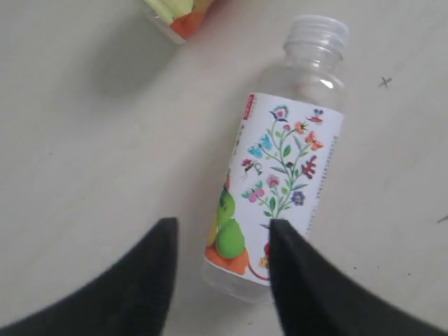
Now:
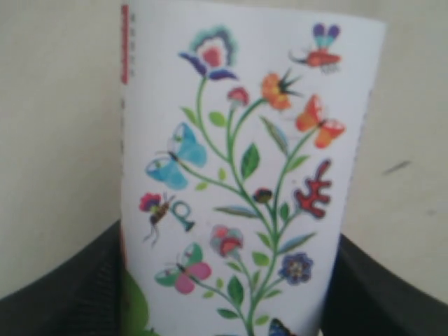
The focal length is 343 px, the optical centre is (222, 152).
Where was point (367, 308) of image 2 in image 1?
on the gripper
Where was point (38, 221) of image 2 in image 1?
hidden
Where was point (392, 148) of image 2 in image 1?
[446, 203]
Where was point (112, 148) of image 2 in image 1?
hidden
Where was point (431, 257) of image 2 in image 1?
out of view
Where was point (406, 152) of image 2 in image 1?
out of view
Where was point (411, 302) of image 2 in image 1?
on the gripper
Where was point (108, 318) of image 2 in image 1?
on the gripper
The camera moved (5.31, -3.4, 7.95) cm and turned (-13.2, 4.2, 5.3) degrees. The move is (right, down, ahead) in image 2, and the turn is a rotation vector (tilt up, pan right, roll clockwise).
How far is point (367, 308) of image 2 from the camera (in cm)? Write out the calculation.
Same point in image 1: it moves with the camera, so can't triangulate
Depth by eye: about 7.4 cm
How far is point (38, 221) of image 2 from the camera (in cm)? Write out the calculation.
Same point in image 1: hidden, so can't triangulate
Depth by eye: about 21.0 cm
